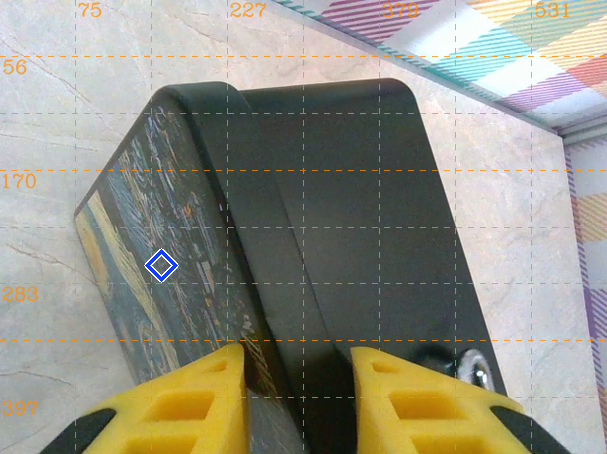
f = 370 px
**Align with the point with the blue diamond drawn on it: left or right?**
left

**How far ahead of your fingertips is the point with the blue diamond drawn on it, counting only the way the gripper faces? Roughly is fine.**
30 mm

